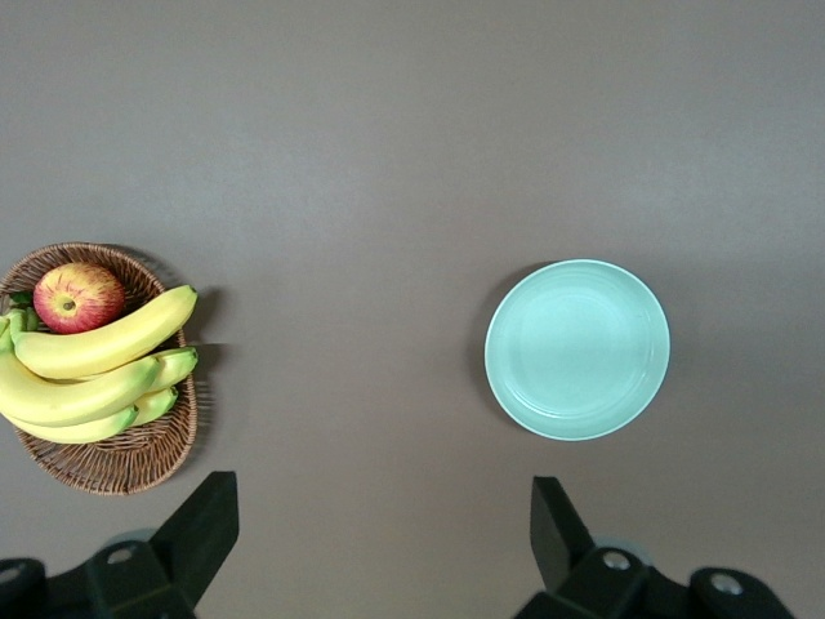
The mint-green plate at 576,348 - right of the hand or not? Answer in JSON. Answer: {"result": true}
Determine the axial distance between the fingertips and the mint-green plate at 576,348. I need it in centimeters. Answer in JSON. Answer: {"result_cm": 38.8}
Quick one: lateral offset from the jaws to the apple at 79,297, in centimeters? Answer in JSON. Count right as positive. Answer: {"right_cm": -31.3}
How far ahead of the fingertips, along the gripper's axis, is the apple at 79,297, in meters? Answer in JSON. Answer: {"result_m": 0.315}
